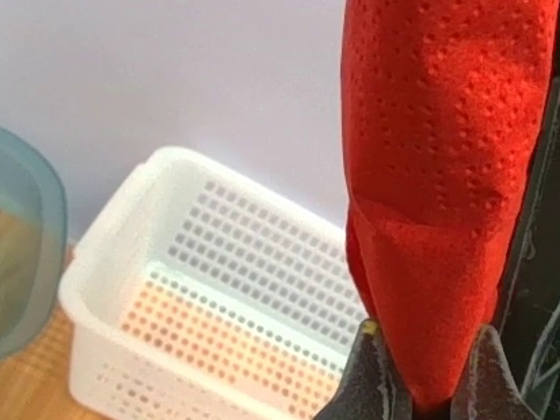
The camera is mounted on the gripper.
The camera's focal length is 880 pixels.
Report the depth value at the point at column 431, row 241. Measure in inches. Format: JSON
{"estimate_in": 3.8}
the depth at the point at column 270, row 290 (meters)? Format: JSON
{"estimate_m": 0.827}
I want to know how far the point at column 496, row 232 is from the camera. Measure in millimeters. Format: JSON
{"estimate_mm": 97}
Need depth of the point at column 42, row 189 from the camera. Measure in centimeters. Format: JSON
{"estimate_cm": 74.2}
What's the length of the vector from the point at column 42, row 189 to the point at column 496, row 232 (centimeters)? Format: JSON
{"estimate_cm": 67.8}
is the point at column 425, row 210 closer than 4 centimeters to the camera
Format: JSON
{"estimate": false}
